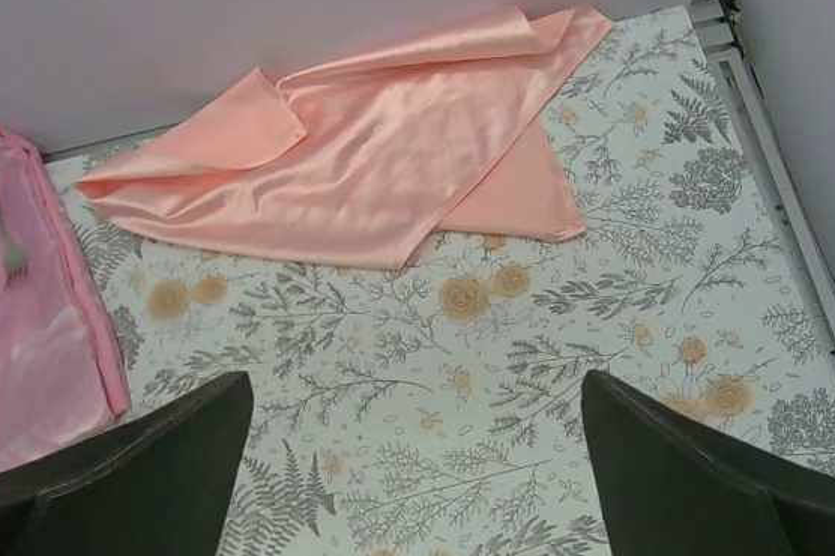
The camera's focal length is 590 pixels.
Operator: How far do I shift left or right to line up with the pale salmon cloth at (334, 164) in cm? Just the number. Count left as positive.
Robot: 7.8
Operator: How far ahead of your fingertips is the pale salmon cloth at (334, 164), counting only the way the gripper faces in cm? Just the number.
Robot: 36.3
